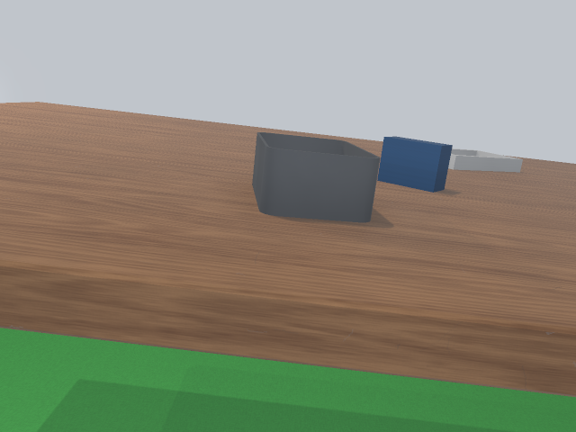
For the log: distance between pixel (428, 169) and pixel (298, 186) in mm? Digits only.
206
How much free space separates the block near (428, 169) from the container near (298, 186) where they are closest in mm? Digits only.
93
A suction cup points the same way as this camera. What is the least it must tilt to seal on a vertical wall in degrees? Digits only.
14
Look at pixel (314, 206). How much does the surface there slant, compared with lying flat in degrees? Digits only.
90
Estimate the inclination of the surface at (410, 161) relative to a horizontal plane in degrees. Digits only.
90
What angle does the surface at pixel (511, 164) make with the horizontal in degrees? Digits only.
89
